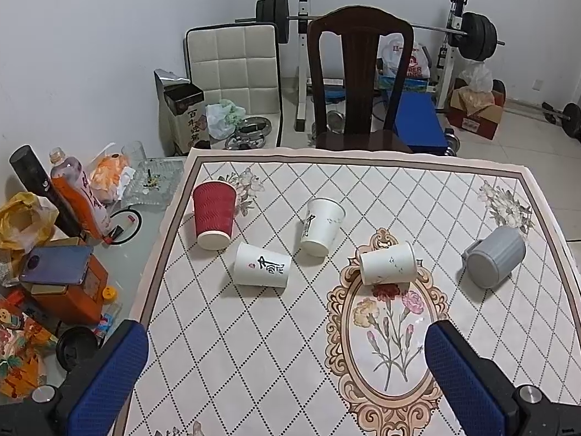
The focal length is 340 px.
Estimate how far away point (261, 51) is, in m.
1.28
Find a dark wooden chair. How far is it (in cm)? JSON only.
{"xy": [359, 82], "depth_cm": 122.2}
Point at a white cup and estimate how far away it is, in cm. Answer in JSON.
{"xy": [387, 263], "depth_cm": 51.8}
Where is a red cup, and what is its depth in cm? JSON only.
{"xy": [214, 214], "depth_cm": 59.4}
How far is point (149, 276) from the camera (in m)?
0.59
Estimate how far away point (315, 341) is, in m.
0.50
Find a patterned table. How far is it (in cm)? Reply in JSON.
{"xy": [282, 390], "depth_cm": 45.2}
